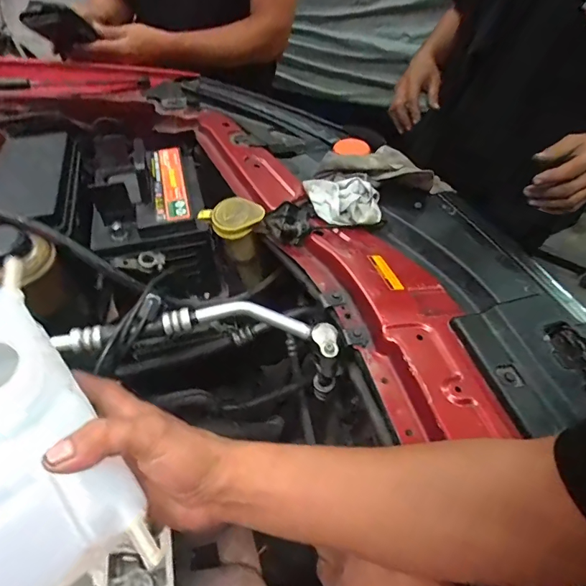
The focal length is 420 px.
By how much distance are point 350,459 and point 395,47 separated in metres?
1.624

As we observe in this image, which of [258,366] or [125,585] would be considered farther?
[258,366]

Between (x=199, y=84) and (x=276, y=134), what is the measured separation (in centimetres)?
22.2

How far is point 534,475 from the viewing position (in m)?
0.276

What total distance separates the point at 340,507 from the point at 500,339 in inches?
11.03

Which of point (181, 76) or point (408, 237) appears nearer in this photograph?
point (408, 237)

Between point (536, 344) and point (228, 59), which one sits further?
point (228, 59)

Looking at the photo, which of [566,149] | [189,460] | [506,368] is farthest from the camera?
[566,149]

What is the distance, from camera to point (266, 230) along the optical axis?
58.3cm

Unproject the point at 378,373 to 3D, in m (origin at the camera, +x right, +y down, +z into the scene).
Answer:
(0.092, 0.087, 0.457)

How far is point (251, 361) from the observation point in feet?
2.879

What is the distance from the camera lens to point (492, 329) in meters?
0.466

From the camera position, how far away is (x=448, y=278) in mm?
582

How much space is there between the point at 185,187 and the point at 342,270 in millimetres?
310

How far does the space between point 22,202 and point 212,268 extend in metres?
0.294

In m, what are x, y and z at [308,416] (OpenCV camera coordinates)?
(0.031, 0.244, 0.835)

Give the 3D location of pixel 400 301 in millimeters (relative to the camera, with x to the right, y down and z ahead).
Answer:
(129, 10, 507)

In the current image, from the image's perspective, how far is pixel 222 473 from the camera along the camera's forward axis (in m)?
0.278

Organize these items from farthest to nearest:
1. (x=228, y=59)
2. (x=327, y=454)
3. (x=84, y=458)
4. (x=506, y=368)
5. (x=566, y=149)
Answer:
(x=228, y=59), (x=566, y=149), (x=506, y=368), (x=327, y=454), (x=84, y=458)

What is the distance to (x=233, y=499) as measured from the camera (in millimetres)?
280

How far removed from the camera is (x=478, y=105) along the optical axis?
1.040m

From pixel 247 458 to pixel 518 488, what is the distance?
180 millimetres

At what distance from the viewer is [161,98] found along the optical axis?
857 millimetres
